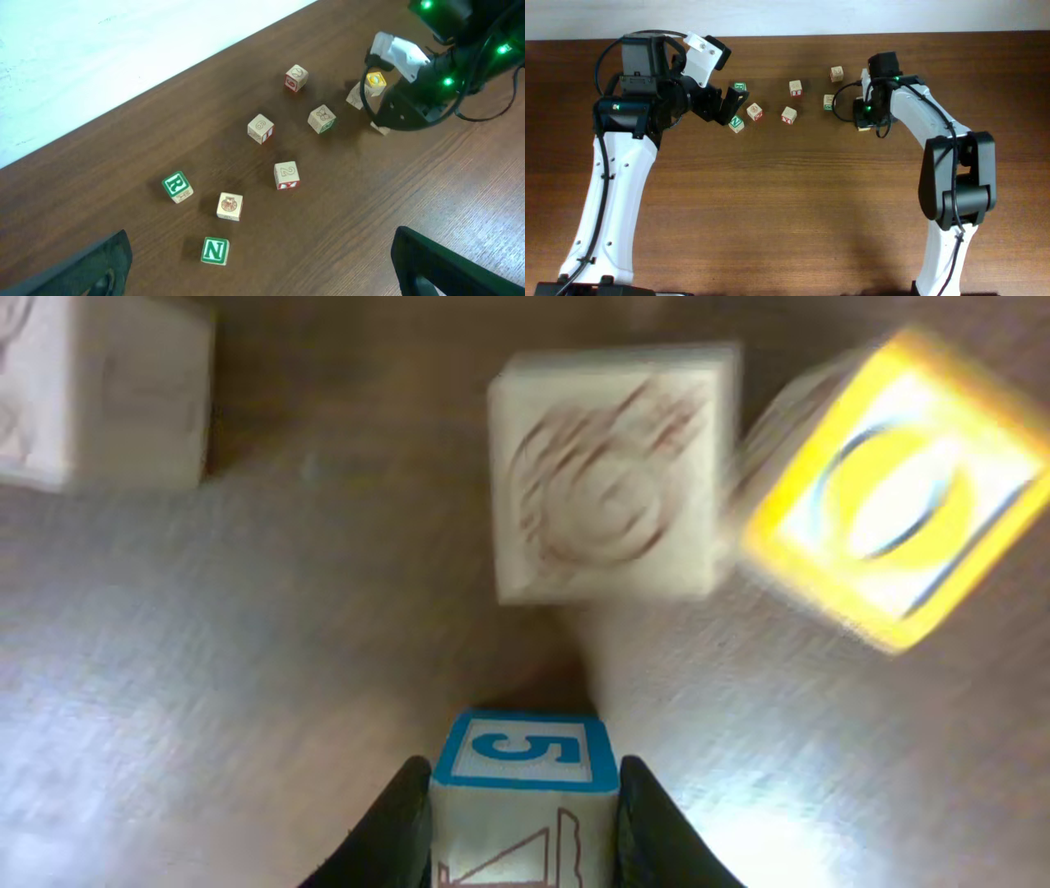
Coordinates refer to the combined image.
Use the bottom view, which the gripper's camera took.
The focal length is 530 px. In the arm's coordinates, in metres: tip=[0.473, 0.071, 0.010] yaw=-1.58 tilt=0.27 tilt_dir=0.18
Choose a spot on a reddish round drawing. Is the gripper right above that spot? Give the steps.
Reddish round drawing: pixel (611, 467)
Where the gripper would land: (518, 785)
Gap right in the image ~ 0.013 m
Gap up in the image ~ 0.054 m
Image right, in the arm's axes = (cos(yaw), sin(yaw)) = (cos(-1.58), sin(-1.58)) = (-0.009, -1.000)
Image up, in the arm's axes = (-sin(yaw), cos(yaw)) = (1.000, -0.009)
Move = gap right * image right + gap up * image up = 0.013 * (-0.009, -1.000) + 0.054 * (1.000, -0.009) = (0.054, -0.013) m
Target = tip + move = (0.473, 0.071) + (0.054, -0.013) = (0.527, 0.058) m
Distance to move = sqrt(0.054**2 + (-0.013)**2) = 0.056 m
Lined up (within 0.02 m)? 0.056 >= 0.02, so no
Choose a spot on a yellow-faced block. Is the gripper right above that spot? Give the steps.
Yellow-faced block: pixel (894, 485)
Where the gripper would land: (518, 785)
Gap right in the image ~ 0.050 m
Gap up in the image ~ 0.052 m
Image right, in the arm's axes = (cos(yaw), sin(yaw)) = (cos(-1.58), sin(-1.58)) = (-0.009, -1.000)
Image up, in the arm's axes = (-sin(yaw), cos(yaw)) = (1.000, -0.009)
Move = gap right * image right + gap up * image up = 0.050 * (-0.009, -1.000) + 0.052 * (1.000, -0.009) = (0.052, -0.050) m
Target = tip + move = (0.473, 0.071) + (0.052, -0.050) = (0.525, 0.021) m
Distance to move = sqrt(0.052**2 + (-0.050)**2) = 0.072 m
Lined up (within 0.02 m)? 0.072 >= 0.02, so no
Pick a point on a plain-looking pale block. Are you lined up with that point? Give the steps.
Plain-looking pale block: pixel (99, 385)
Where the gripper would land: (518, 785)
Gap right in the image ~ -0.063 m
Gap up in the image ~ 0.066 m
Image right, in the arm's axes = (cos(yaw), sin(yaw)) = (cos(-1.58), sin(-1.58)) = (-0.009, -1.000)
Image up, in the arm's axes = (-sin(yaw), cos(yaw)) = (1.000, -0.009)
Move = gap right * image right + gap up * image up = -0.063 * (-0.009, -1.000) + 0.066 * (1.000, -0.009) = (0.067, 0.062) m
Target = tip + move = (0.473, 0.071) + (0.067, 0.062) = (0.540, 0.133) m
Distance to move = sqrt(0.067**2 + 0.062**2) = 0.091 m
Lined up (within 0.02 m)? 0.091 >= 0.02, so no
